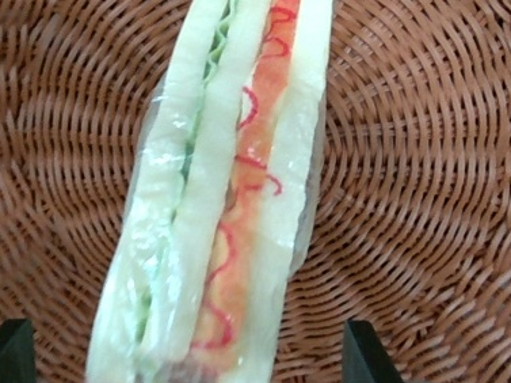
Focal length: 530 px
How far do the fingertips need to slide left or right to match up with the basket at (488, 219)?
123 millimeters right

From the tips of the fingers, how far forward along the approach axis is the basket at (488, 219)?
65 millimeters

